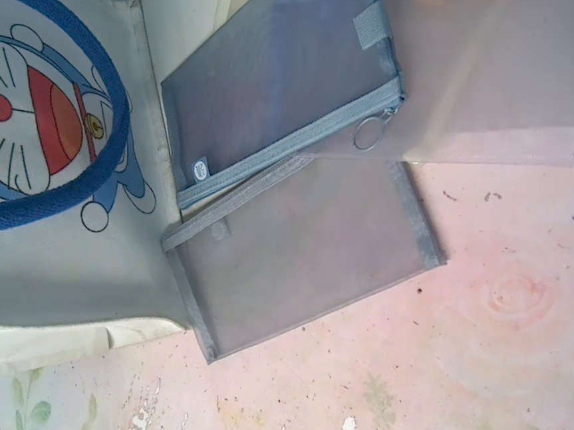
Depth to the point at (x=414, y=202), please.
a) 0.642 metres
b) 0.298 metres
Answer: b
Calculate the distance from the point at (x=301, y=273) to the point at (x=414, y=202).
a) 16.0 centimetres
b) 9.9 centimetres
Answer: b
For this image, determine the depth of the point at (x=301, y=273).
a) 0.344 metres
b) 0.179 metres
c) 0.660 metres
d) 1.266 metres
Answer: a
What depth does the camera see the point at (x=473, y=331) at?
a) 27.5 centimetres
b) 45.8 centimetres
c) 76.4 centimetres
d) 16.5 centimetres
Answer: a
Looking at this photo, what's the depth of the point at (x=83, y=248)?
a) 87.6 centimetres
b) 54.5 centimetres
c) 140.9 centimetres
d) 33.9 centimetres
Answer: d
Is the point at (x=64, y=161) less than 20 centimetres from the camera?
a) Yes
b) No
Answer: b
